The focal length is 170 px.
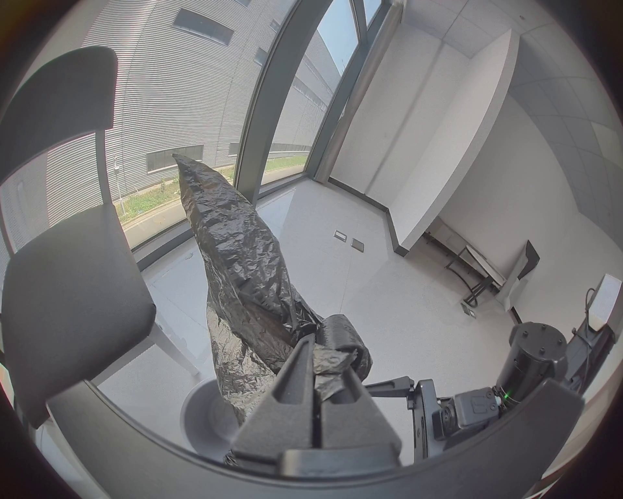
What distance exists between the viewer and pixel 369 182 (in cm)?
230.1

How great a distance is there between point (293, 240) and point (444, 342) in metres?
1.253

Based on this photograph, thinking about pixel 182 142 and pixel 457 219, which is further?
pixel 457 219

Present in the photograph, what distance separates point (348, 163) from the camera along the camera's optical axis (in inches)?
87.74

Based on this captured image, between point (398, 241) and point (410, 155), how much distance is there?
1333 mm

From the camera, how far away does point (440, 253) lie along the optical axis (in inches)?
85.02

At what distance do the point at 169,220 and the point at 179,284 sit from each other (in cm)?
34.3

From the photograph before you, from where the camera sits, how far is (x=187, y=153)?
57.8cm

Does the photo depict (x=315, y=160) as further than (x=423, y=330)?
Yes

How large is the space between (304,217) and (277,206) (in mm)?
250

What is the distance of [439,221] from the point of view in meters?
2.032

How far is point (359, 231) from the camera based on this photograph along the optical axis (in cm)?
157.0

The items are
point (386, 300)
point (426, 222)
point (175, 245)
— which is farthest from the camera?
point (426, 222)

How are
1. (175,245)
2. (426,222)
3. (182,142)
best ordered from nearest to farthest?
1. (182,142)
2. (175,245)
3. (426,222)

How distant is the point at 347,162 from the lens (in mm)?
2228

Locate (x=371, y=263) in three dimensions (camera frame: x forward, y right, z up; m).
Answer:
(1.248, 0.454, -0.094)

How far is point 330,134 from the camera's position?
1.846 metres

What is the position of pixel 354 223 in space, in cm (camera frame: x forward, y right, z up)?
(167.1, 42.9, 28.0)

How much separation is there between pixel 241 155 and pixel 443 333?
1.799 meters

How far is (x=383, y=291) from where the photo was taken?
3.433ft

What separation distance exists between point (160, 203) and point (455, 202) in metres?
2.948

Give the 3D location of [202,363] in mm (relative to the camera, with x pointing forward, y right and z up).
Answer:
(439, -371, -380)

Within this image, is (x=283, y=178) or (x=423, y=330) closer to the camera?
(x=423, y=330)
